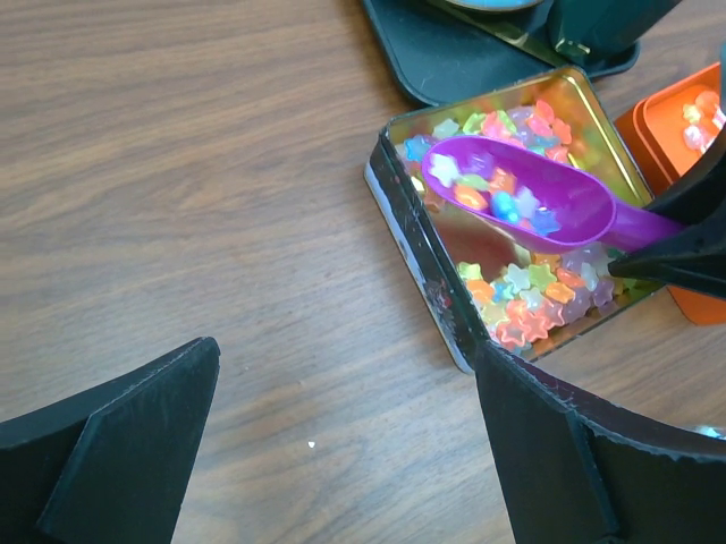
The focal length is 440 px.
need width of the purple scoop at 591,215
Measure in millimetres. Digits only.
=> 59
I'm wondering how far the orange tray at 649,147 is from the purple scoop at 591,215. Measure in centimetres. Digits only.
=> 10.1
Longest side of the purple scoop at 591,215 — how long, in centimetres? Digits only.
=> 15.1
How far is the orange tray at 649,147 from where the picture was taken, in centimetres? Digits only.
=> 32.2
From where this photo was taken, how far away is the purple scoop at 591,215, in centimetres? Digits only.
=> 27.4
